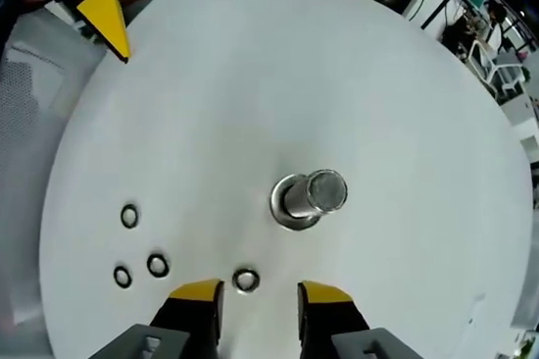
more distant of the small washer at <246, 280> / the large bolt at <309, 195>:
small washer
